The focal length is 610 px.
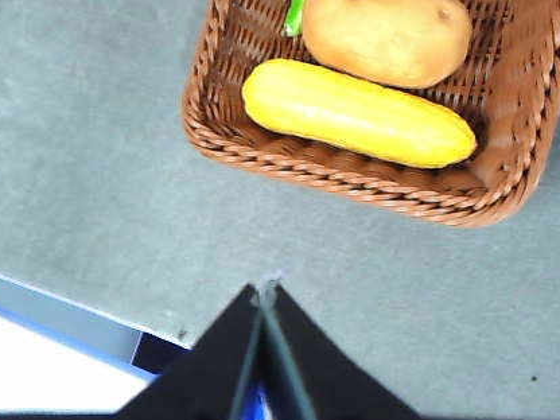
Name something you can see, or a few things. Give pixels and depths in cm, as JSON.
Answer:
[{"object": "brown wicker basket", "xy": [528, 74], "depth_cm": 30.2}, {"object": "yellow corn cob", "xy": [357, 115], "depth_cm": 32.3}, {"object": "orange-brown potato", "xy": [385, 28], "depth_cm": 30.6}]

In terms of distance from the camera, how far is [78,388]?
1.328 ft

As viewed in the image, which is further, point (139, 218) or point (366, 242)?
point (139, 218)

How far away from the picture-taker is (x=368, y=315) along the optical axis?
361mm

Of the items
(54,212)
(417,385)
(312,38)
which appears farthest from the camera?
(54,212)

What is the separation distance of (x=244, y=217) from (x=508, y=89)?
6.81 inches

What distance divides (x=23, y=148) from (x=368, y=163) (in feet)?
0.85

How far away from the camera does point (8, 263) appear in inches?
17.00

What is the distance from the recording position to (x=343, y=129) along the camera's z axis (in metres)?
0.33

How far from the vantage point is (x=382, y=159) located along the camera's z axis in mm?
336

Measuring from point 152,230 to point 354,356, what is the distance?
6.05 inches

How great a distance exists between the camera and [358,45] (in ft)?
1.03

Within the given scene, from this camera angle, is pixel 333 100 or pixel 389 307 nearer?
pixel 333 100

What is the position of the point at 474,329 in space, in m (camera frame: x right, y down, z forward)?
(0.108, 0.066, 0.345)

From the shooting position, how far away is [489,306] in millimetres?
344

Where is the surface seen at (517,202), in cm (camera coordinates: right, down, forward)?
(11.0, -0.4, 28.5)

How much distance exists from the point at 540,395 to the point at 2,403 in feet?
1.11

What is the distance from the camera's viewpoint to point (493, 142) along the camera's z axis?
1.061ft
